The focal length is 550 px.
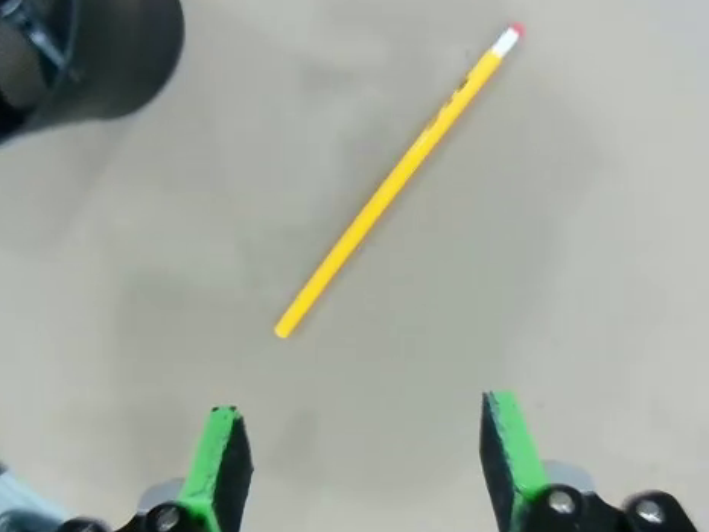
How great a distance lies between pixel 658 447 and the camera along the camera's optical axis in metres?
0.294

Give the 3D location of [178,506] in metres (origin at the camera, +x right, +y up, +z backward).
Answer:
(-0.034, -0.046, -0.096)

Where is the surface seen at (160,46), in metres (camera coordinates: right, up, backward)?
(-0.080, 0.092, -0.208)

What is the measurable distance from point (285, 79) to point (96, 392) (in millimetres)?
209

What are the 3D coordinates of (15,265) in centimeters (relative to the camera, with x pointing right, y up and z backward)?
(-19.2, 0.3, -27.3)

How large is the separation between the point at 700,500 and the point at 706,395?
96mm

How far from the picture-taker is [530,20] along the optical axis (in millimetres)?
221

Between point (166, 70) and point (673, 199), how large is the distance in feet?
0.815

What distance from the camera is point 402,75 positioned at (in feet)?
0.766

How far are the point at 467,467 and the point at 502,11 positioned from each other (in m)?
0.244

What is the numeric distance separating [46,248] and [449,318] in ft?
0.714

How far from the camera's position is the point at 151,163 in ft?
0.826

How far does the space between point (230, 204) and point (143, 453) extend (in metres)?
0.171

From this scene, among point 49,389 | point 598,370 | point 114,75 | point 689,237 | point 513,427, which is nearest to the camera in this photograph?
point 513,427

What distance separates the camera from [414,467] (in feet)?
0.998

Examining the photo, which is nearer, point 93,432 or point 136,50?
point 136,50

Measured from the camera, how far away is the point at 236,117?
0.798 feet

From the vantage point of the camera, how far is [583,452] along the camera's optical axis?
11.65 inches

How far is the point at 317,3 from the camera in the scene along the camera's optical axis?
0.225 m

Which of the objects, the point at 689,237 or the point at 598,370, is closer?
the point at 689,237

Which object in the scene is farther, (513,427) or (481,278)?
(481,278)

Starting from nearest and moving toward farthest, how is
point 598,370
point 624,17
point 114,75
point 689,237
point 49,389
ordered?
point 114,75 → point 624,17 → point 689,237 → point 598,370 → point 49,389

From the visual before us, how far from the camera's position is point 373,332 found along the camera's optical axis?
276 millimetres
